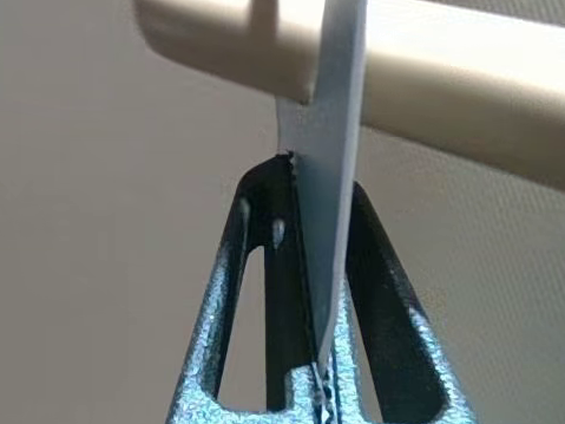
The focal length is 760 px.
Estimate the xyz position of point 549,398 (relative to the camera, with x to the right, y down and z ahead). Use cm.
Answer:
(6.0, 4.3, 17.7)

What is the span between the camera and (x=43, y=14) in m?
0.280

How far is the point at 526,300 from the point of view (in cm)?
17.2

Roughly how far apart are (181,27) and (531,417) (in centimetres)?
12.3

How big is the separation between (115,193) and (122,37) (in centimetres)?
5.8

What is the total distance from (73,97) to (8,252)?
4.16 inches

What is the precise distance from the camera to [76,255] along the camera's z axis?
30.7cm

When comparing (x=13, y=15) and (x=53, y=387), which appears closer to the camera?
(x=13, y=15)

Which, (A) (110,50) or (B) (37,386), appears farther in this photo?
(B) (37,386)

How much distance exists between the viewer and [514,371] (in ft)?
0.589

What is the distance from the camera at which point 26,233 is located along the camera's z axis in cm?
33.3

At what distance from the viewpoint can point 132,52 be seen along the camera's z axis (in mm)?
248

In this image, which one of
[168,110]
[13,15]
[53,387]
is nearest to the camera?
[168,110]

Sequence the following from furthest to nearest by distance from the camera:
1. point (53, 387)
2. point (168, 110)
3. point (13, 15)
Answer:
point (53, 387) > point (13, 15) > point (168, 110)

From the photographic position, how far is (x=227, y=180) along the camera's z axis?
0.232 m

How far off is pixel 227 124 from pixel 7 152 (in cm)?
14.6

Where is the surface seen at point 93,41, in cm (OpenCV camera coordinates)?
(-6.6, -5.9, 26.1)

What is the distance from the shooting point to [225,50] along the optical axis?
119mm

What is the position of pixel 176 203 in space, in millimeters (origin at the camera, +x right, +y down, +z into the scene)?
(-36, -2, 252)

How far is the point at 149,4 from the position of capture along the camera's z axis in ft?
0.416

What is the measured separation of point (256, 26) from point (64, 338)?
0.251 meters

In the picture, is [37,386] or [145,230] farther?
[37,386]

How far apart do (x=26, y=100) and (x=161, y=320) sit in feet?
0.352
